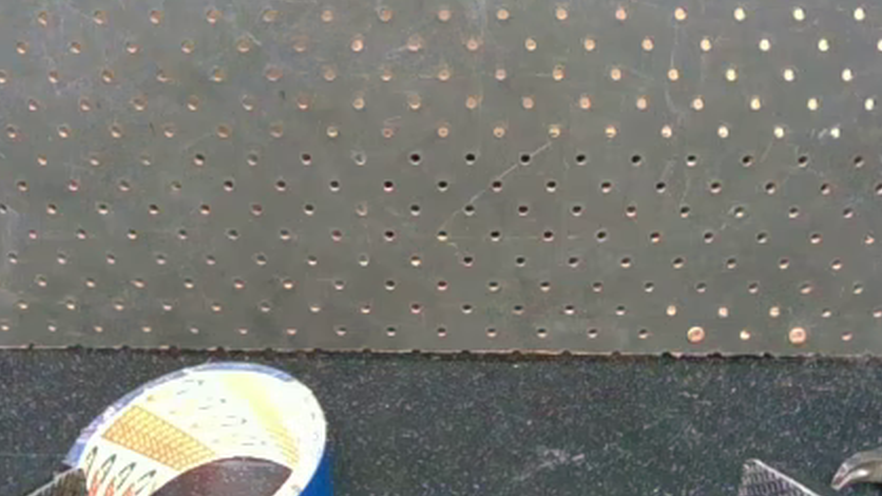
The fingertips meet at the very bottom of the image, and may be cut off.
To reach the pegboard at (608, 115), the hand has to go right.
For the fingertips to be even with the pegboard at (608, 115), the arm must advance 23.5 cm.
